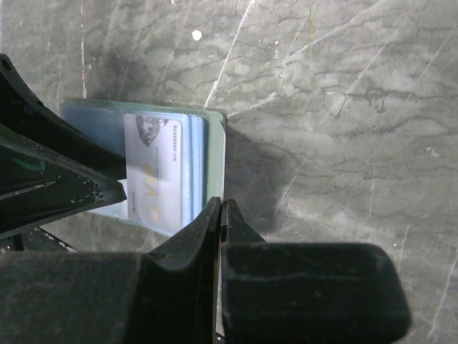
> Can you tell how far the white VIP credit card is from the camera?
Roughly 200 millimeters
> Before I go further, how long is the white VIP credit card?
Roughly 86 millimeters
